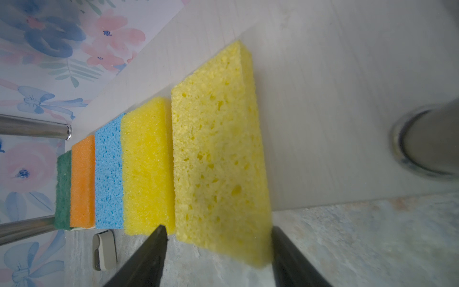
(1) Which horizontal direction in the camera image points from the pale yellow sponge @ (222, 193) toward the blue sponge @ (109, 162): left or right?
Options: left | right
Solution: left
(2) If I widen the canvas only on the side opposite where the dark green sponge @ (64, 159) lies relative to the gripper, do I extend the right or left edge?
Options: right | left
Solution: right
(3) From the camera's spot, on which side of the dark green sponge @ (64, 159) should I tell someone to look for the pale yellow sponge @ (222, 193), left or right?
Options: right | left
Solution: right
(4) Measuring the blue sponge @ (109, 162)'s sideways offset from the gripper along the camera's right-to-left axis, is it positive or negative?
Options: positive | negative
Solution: positive
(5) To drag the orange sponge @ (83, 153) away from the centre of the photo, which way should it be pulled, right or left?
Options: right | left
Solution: left
